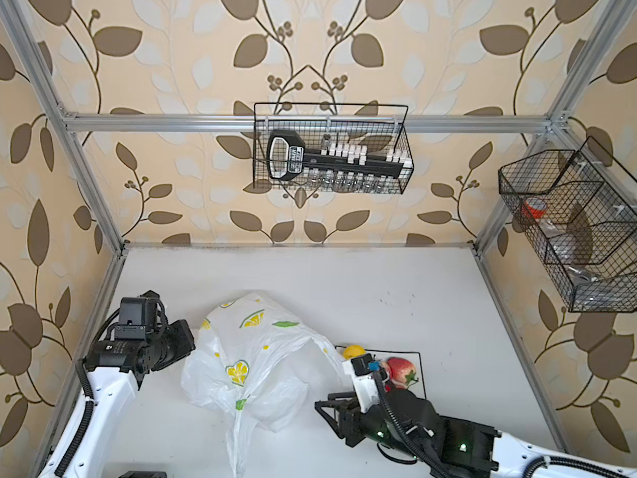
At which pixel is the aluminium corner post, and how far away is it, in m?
(495, 222), 1.171 m
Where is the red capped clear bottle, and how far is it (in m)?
(534, 208), 0.895 m
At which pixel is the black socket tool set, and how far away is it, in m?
(288, 159), 0.864 m
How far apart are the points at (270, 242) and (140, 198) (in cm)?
42.4
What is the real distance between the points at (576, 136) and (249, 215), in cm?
83.9
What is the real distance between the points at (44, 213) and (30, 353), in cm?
32.7
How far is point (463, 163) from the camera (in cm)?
103.5
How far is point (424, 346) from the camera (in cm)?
101.4
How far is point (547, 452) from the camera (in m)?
0.502
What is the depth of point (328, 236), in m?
1.244
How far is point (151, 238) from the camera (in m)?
1.255
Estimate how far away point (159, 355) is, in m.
0.668
